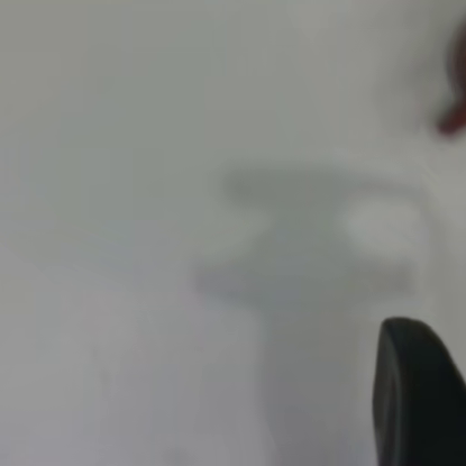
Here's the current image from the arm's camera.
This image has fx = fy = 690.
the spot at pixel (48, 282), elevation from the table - 0 millimetres
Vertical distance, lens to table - 561 millimetres
